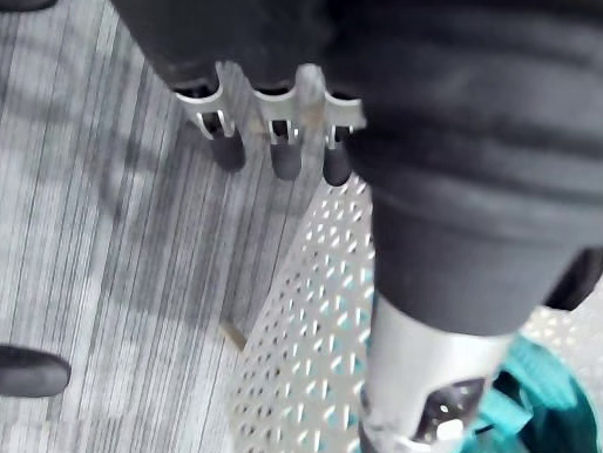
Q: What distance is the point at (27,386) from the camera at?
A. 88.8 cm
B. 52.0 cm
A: B. 52.0 cm
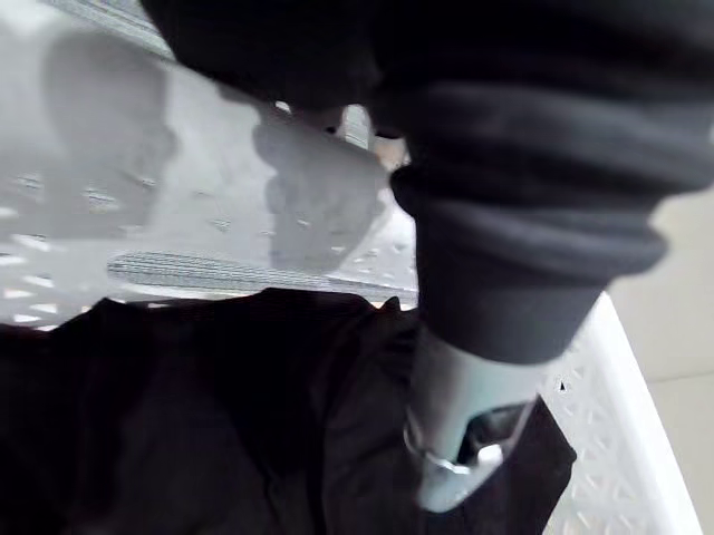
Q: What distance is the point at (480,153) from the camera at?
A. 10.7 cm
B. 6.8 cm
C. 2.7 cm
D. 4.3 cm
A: D. 4.3 cm
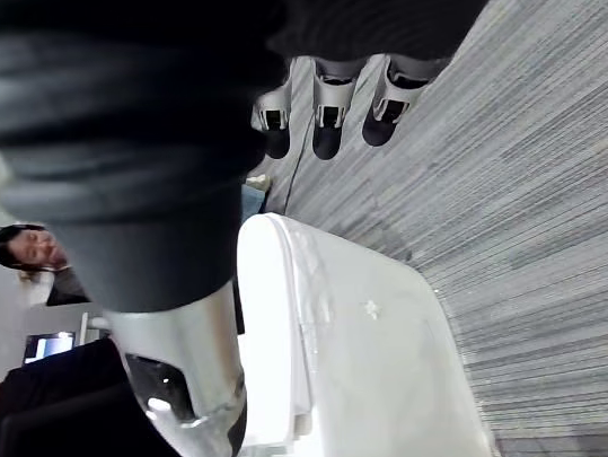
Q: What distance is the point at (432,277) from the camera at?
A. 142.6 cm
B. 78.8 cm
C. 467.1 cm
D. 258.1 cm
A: B. 78.8 cm
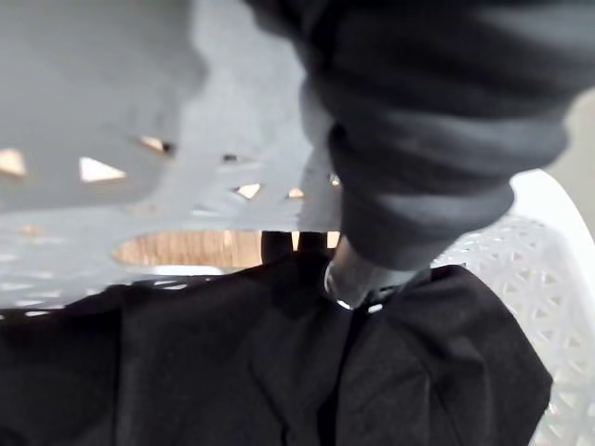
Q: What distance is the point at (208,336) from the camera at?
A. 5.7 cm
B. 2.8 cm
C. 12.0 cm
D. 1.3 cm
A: C. 12.0 cm
